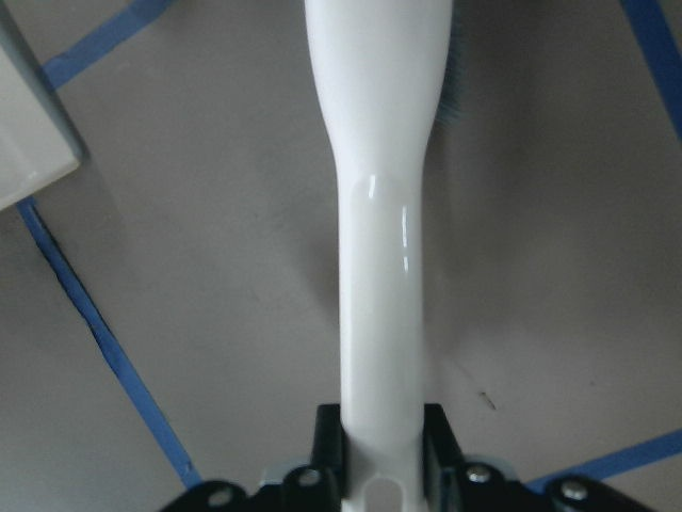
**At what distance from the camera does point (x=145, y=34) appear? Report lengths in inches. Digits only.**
7.2

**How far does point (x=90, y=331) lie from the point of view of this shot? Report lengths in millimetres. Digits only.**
218

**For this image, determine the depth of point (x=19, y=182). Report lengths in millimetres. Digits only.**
205

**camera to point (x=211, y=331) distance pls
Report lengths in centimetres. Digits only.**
20.9

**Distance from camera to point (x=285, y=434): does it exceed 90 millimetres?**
yes

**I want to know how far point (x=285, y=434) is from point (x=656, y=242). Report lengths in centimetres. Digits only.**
16.6

